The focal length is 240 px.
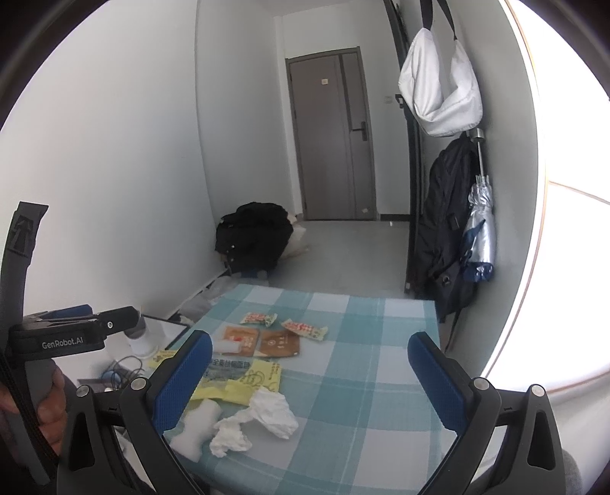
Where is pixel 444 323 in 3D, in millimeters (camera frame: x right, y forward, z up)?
(516, 789, -230)

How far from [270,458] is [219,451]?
2.22 inches

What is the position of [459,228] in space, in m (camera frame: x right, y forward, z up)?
(0.334, 0.449, 0.082)

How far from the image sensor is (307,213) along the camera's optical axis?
2.75 meters

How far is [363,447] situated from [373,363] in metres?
0.13

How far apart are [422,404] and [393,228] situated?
2131 millimetres

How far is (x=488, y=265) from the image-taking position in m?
0.38

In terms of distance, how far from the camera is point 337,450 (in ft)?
0.64

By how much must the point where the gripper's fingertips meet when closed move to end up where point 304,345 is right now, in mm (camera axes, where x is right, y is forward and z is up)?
(-11, 232, -93)

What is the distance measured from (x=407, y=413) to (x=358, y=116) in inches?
100.76

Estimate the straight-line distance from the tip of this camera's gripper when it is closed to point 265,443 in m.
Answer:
0.20

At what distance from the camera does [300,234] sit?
64.72 inches

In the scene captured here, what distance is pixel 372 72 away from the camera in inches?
69.98

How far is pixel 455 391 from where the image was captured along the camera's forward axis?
6.0 centimetres

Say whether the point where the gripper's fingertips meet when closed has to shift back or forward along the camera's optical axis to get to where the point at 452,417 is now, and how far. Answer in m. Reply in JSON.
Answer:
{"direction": "back", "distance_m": 0.073}

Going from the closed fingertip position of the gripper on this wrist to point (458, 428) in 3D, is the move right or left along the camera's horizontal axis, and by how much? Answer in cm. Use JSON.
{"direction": "right", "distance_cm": 4.7}

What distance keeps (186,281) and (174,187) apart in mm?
518

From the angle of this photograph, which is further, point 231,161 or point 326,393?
point 231,161

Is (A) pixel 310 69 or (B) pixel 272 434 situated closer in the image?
(B) pixel 272 434

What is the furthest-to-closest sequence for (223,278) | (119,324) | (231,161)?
(231,161), (223,278), (119,324)

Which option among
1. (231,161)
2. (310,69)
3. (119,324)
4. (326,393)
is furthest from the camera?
(310,69)

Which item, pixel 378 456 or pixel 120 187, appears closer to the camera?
pixel 378 456

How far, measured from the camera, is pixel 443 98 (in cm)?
37.5

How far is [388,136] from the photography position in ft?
6.79

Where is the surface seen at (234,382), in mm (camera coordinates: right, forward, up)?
(-104, 277, -160)

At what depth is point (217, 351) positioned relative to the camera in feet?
1.16

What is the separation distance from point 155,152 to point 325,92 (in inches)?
77.80
